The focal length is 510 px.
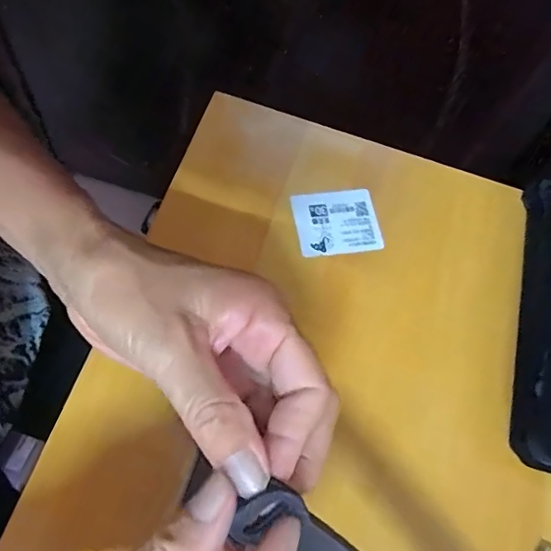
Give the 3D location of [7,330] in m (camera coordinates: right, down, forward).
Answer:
(-0.177, 0.035, 0.335)

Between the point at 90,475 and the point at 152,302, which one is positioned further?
the point at 90,475

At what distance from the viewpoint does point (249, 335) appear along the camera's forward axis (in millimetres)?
199

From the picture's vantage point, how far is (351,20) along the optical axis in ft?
1.51

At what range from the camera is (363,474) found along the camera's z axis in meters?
0.29

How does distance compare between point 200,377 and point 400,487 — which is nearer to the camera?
point 200,377

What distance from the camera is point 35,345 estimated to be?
341mm

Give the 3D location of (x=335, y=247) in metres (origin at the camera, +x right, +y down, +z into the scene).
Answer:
(0.042, -0.020, 0.356)

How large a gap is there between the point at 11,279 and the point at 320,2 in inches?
13.91

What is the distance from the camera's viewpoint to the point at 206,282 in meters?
0.20

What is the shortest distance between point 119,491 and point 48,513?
0.04m

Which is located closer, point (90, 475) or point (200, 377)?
point (200, 377)

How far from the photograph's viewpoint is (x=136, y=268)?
196mm

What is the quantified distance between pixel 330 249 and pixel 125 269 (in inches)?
7.29

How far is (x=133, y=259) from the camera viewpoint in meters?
0.20

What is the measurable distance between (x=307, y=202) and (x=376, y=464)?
0.18m

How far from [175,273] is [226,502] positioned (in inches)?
3.28

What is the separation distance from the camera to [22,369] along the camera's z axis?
33.4 cm

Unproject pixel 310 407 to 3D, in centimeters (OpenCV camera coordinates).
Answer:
(1.3, 4.9, 19.2)

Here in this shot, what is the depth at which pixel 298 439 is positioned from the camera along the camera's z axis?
188 mm

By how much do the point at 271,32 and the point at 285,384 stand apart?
1.325 feet
